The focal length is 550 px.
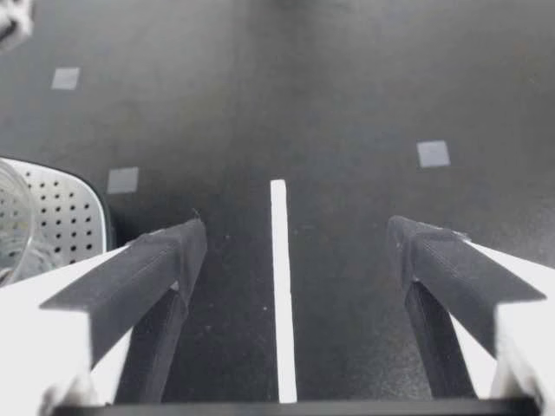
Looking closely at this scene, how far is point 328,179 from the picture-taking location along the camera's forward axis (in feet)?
1.202

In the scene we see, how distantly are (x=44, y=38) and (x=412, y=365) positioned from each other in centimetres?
36.8

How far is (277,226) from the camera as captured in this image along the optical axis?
1.164 ft

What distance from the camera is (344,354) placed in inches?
12.50

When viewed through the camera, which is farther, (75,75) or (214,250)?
(75,75)

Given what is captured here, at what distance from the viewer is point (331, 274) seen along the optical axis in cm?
33.9

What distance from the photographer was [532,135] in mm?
370

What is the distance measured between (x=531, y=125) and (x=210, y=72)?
230mm

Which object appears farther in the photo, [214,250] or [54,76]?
[54,76]

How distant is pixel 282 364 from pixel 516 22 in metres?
0.300

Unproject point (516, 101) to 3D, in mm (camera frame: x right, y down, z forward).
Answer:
(153, -71, 382)

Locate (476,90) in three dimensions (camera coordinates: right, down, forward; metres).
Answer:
(0.127, -0.080, 0.388)

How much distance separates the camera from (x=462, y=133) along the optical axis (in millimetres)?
374

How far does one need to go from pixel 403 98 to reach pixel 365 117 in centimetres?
3.1

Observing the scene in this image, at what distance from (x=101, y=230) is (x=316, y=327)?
139 millimetres

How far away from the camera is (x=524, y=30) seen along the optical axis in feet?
1.337

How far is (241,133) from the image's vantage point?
38.7cm

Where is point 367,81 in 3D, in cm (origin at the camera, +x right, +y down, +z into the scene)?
(5.2, -8.9, 39.8)

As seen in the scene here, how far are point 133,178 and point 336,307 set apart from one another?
0.536 feet

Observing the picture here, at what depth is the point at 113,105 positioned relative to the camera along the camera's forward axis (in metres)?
0.404

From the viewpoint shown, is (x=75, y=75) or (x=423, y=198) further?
(x=75, y=75)
